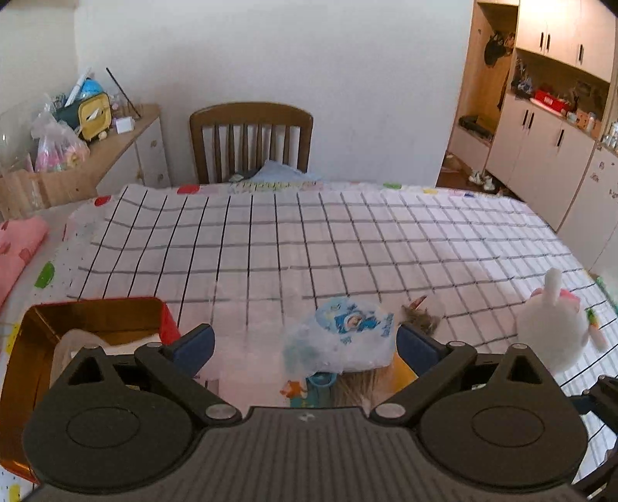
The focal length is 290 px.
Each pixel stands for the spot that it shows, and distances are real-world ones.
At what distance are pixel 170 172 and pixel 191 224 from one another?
2.768 feet

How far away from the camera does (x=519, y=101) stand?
1637 mm

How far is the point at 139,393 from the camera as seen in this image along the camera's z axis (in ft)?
0.19

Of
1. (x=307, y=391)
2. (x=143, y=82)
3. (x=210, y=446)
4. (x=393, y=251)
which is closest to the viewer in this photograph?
(x=210, y=446)

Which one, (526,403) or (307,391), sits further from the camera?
(307,391)

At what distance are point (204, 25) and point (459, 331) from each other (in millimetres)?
1141

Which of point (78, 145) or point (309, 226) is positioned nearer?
point (309, 226)

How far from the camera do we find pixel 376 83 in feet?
3.26

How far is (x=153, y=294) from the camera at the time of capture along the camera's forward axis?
0.31 m

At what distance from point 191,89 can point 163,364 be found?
3.654 ft

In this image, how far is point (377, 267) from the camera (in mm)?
371

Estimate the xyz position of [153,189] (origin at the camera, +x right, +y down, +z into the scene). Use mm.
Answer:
(-268, -119, 451)

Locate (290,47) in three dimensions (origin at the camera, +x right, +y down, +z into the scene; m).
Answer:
(-0.056, -0.766, 0.853)

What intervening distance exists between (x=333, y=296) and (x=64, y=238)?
0.46m

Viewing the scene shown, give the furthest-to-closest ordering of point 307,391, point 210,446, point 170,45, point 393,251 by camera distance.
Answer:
1. point 170,45
2. point 393,251
3. point 307,391
4. point 210,446

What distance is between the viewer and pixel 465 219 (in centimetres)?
47.9

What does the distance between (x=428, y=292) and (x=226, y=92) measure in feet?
3.26

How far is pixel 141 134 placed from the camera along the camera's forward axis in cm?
73.8

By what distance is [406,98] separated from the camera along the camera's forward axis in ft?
3.44

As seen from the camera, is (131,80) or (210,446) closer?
(210,446)

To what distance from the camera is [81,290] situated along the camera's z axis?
11.66 inches

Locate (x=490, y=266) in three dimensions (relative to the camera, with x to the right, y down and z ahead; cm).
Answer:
(28.9, 1.5, 38.8)

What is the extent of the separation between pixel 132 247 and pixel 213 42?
0.87 meters
